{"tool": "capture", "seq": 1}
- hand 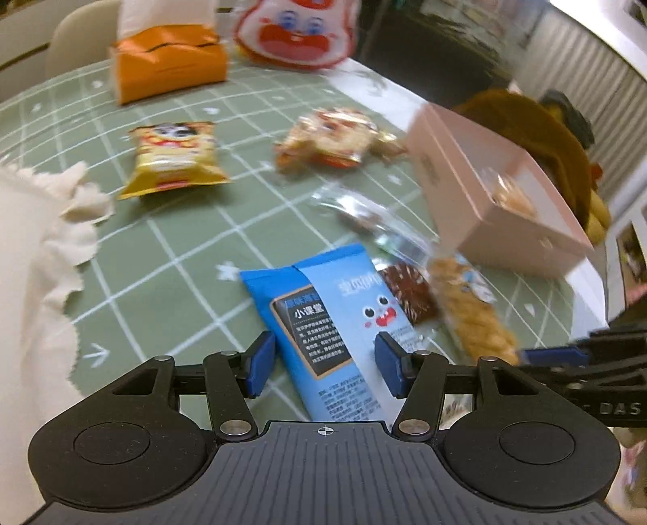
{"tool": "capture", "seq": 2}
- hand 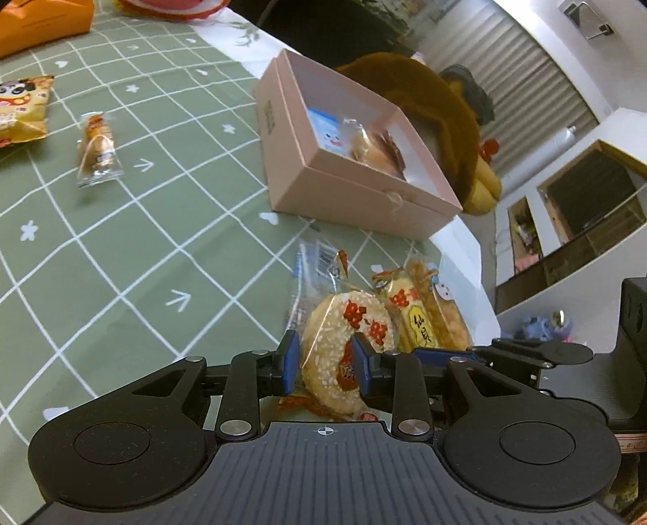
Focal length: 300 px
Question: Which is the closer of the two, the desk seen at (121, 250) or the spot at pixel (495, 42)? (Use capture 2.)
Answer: the desk seen at (121, 250)

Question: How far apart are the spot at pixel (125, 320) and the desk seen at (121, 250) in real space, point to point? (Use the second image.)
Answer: 4.4 centimetres

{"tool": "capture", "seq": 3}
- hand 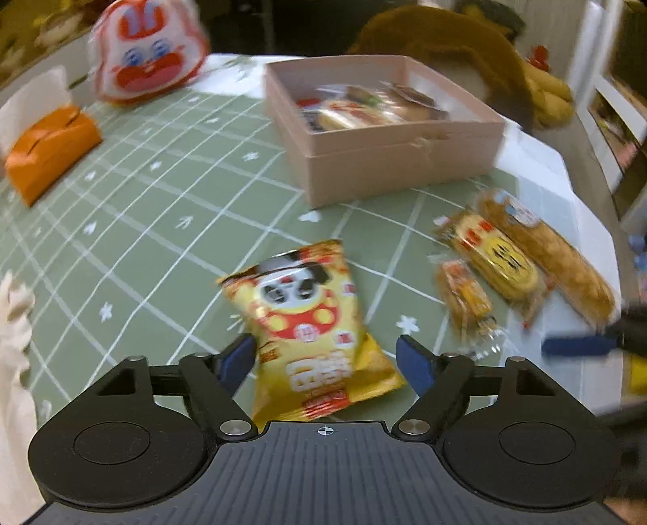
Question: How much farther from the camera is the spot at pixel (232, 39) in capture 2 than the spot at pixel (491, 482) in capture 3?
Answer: 33.0 centimetres

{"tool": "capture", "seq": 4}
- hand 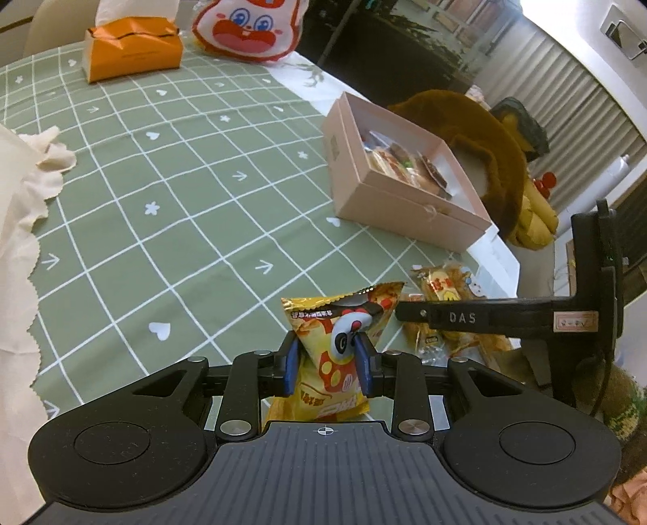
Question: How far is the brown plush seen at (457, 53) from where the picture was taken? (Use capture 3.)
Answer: 52.8 centimetres

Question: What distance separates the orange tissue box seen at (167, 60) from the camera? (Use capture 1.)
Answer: 26.3 centimetres

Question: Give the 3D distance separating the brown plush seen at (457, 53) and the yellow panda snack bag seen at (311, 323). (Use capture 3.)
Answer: 72.4 centimetres

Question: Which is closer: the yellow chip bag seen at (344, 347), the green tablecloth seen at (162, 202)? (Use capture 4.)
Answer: the yellow chip bag

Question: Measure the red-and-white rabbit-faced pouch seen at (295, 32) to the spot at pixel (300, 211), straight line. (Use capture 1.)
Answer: 35.8 centimetres

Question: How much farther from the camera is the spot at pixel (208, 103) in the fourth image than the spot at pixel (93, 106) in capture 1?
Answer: 8.7 centimetres

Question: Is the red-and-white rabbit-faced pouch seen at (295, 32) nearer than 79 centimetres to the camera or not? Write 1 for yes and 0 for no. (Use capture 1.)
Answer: 1

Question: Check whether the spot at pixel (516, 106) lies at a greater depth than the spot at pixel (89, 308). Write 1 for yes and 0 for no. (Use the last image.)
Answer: 1

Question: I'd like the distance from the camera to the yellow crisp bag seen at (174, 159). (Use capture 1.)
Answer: 19.5 centimetres

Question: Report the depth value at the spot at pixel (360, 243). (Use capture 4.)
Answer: 31.2 centimetres

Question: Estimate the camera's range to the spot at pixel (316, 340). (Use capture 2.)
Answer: 14.7 centimetres

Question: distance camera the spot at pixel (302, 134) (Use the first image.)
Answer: 25.4 centimetres

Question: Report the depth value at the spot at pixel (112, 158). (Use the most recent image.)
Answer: 23.0 centimetres

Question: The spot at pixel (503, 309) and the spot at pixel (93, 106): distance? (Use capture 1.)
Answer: 51.3 centimetres

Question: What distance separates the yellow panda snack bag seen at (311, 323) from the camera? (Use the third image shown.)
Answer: 15.8 centimetres

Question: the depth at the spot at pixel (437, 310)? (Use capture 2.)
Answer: 25.7 centimetres

